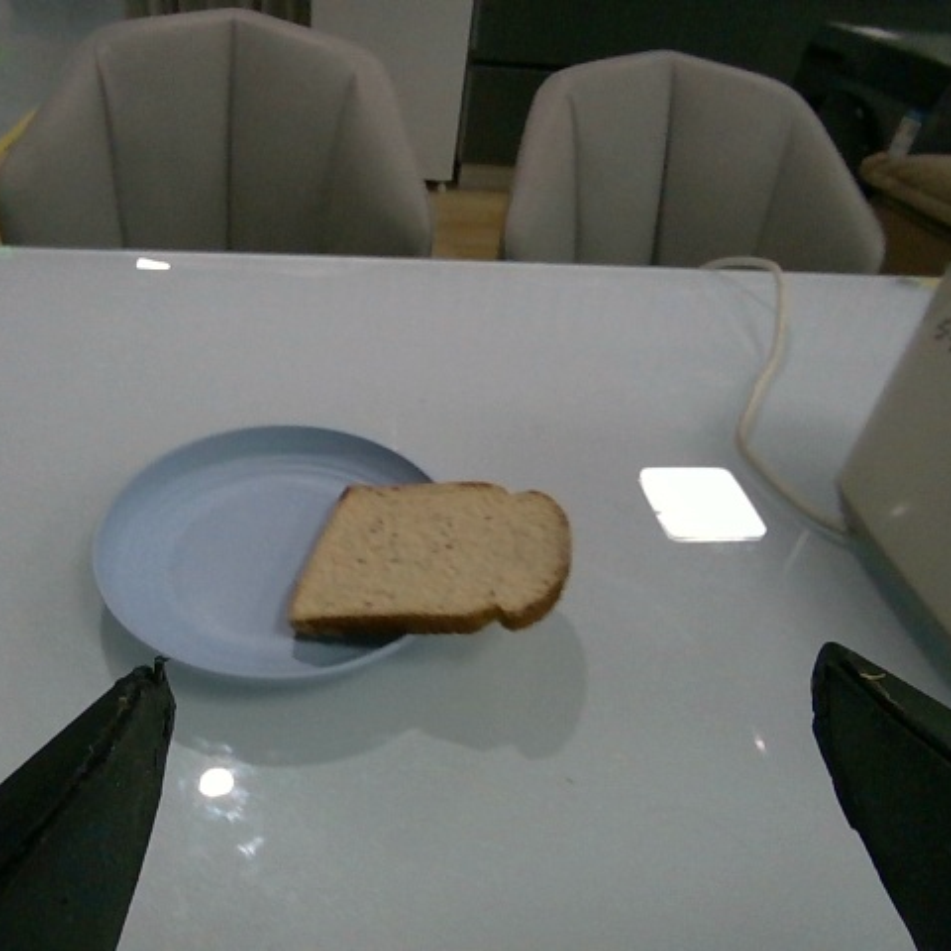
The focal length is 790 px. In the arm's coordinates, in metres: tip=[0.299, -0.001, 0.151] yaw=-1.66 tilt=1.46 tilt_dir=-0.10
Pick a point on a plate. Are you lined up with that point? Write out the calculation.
Plate: at (211, 555)
Going straight down, the gripper lands: below the image
Error right in the image: about -0.087 m
Error up in the image: about 0.264 m
Image right, in the arm's axes = (cos(yaw), sin(yaw)) = (cos(-1.66), sin(-1.66)) = (-0.089, -0.996)
Image up, in the arm's axes = (-sin(yaw), cos(yaw)) = (0.996, -0.089)
Move = error right * image right + error up * image up = -0.087 * (-0.089, -0.996) + 0.264 * (0.996, -0.089) = (0.271, 0.063) m
Goal = tip + move = (0.299, -0.001) + (0.271, 0.063) = (0.570, 0.062) m
Distance to move = sqrt(0.271^2 + 0.063^2) = 0.278 m
Lined up (within 0.02 m)? 0.278 >= 0.02, so no
